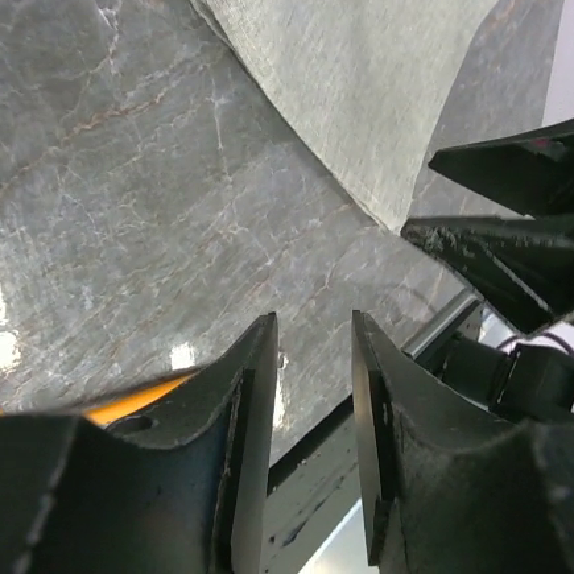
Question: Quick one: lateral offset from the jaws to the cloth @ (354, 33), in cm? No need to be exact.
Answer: right by 2cm

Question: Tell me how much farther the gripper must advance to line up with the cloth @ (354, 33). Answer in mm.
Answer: approximately 212mm

